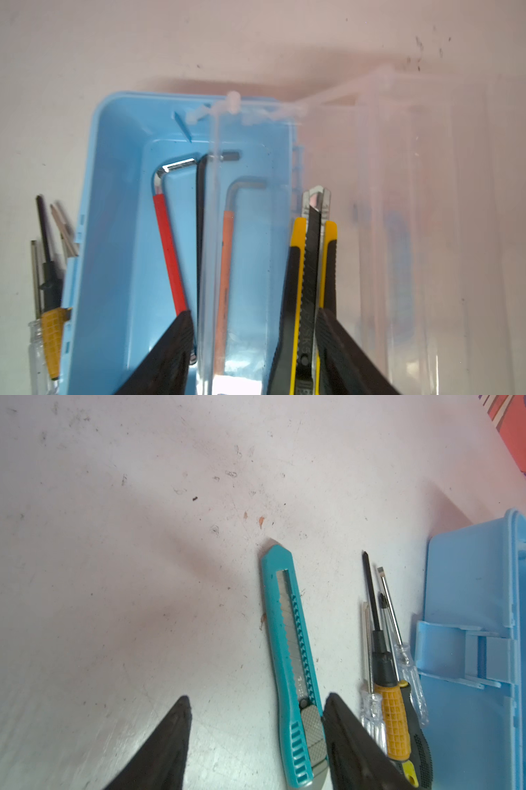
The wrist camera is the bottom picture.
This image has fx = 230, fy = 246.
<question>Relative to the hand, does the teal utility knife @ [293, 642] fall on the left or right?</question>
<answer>Right.</answer>
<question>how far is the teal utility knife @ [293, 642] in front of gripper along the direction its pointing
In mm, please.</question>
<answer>About 64 millimetres.</answer>
